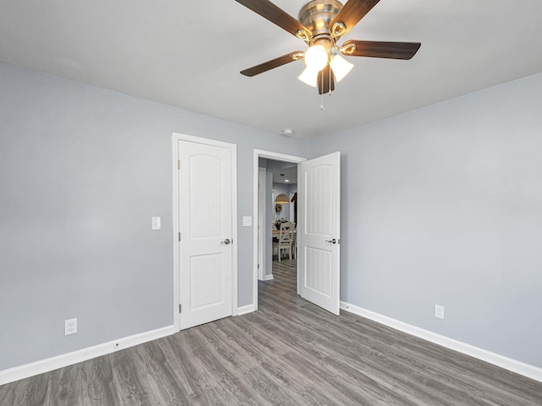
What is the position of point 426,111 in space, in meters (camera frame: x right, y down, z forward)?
(1.66, -0.97, 2.74)

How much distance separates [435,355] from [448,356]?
0.35 feet

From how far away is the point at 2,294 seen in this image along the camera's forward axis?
2115 mm

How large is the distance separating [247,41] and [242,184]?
1.90m

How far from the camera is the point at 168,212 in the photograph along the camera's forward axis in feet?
9.46

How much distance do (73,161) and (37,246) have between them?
2.45 ft

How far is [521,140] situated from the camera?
2108mm

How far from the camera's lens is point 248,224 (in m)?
3.50

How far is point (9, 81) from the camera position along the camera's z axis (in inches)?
85.0

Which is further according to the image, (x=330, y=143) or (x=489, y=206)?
(x=330, y=143)

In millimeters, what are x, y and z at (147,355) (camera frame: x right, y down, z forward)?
(-1122, 1400, 2486)

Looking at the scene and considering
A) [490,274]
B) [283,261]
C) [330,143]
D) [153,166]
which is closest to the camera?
[490,274]

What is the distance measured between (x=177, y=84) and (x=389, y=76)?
1.83m

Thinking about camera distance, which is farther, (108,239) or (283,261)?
(283,261)

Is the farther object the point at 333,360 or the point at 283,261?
the point at 283,261

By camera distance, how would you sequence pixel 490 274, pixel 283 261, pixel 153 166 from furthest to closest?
pixel 283 261
pixel 153 166
pixel 490 274

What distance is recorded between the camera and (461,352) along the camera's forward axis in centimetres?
241

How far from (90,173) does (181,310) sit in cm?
165

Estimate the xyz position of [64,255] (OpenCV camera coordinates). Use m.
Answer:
(-1.74, 0.45, 2.33)

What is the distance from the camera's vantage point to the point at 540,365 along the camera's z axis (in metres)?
1.99

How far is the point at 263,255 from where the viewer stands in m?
4.92

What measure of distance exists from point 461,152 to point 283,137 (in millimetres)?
2209

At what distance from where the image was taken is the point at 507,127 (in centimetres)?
219
